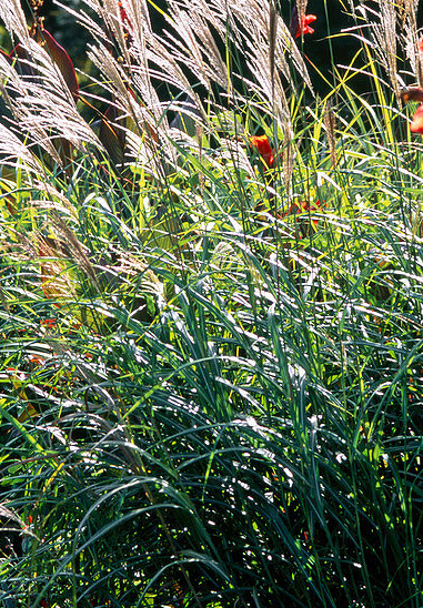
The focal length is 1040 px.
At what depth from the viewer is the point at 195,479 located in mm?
2040

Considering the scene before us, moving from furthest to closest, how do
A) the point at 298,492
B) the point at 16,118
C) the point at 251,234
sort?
1. the point at 16,118
2. the point at 251,234
3. the point at 298,492

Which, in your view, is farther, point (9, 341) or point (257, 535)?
point (9, 341)

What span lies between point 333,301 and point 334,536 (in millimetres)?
571

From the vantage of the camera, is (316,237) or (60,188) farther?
(60,188)

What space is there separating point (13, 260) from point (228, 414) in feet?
2.84

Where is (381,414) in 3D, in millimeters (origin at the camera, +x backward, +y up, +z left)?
(-2099, -225, -345)

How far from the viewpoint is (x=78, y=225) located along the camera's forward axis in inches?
106

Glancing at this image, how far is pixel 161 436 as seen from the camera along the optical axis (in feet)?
7.21

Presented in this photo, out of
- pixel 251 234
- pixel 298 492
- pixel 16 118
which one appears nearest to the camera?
pixel 298 492

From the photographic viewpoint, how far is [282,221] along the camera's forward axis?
8.19 feet

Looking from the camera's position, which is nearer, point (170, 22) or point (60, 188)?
point (170, 22)

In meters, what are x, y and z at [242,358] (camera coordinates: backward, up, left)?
(-2.16, -0.11, -0.07)

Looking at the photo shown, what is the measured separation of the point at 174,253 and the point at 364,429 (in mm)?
692

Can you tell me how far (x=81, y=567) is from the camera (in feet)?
7.09

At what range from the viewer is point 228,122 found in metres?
2.91

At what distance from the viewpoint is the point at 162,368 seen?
7.38 feet

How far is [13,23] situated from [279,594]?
4.62 ft

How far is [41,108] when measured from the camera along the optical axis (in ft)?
9.66

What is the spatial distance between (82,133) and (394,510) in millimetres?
1093

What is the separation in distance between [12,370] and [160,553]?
0.70 m

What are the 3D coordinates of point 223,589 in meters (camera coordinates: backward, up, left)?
(-1.95, -0.54, -0.02)

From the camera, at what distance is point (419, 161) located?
8.76 feet
